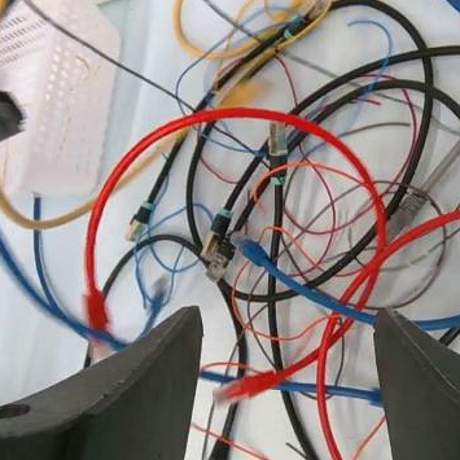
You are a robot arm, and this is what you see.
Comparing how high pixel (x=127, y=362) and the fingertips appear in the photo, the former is lower.
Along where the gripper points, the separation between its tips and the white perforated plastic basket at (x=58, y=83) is 14.0 in.
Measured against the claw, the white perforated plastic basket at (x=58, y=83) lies left.
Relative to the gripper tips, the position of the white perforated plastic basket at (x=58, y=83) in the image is higher.
